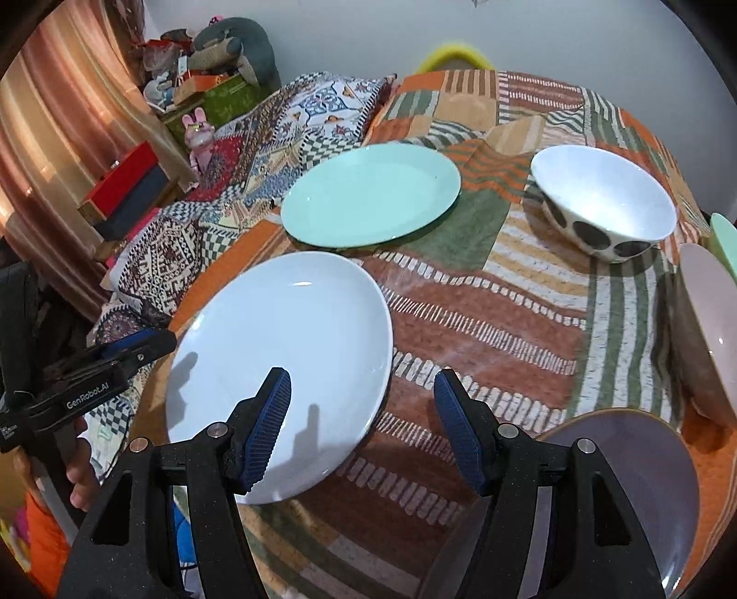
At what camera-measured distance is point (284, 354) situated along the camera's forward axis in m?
0.192

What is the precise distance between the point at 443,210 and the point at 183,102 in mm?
1367

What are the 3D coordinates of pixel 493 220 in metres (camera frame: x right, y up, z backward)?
(0.110, 0.071, -0.213)

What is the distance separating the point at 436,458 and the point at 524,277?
0.134 meters

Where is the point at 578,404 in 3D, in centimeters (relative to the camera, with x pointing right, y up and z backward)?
(11.7, -5.3, -11.4)

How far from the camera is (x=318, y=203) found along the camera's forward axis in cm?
28.2

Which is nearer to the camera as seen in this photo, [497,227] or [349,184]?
[497,227]

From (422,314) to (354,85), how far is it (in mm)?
576

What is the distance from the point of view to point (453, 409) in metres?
0.092

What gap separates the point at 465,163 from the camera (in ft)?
0.869

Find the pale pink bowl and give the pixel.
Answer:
(709, 318)

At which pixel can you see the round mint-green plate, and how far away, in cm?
[368,193], 27.6 cm

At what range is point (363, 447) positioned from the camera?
145mm

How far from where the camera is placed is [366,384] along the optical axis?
148 mm

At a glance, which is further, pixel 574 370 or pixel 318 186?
pixel 318 186

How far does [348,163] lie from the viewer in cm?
30.7

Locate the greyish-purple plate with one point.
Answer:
[656,484]

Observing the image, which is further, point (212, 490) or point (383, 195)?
point (383, 195)

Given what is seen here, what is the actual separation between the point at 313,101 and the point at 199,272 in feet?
1.361

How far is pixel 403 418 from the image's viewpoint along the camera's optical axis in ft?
0.486
